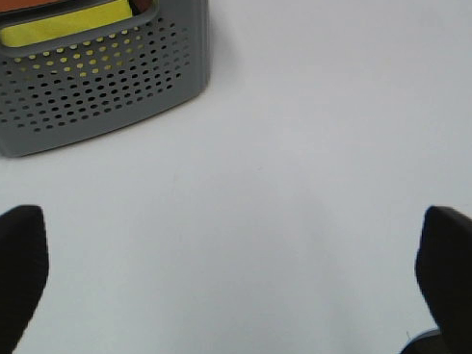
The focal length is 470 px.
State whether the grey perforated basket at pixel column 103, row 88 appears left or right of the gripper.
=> Left.
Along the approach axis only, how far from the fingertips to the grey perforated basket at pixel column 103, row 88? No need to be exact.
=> Roughly 11 inches.
